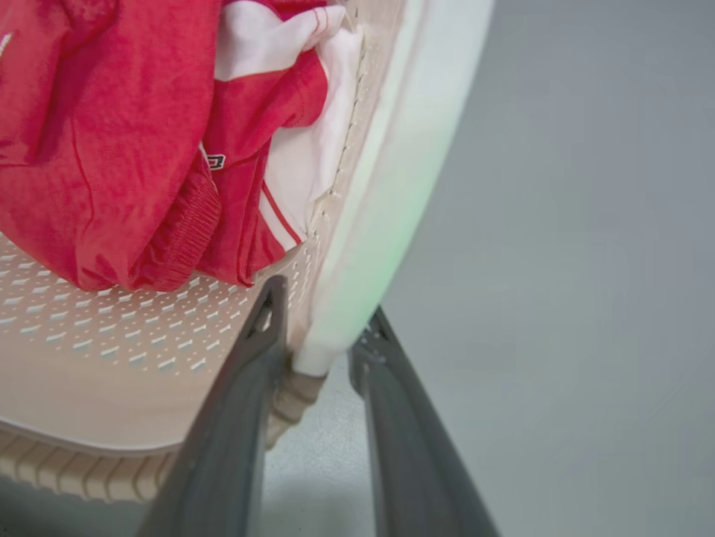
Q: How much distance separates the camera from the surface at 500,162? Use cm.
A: 22.7 centimeters
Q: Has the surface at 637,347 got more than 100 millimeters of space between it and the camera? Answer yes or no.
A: yes
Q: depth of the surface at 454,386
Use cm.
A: 23.9 centimeters
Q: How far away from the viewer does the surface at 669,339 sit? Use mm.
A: 247 millimeters
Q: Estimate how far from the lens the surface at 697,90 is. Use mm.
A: 231 millimeters
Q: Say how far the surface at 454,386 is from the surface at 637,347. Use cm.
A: 11.5 centimeters
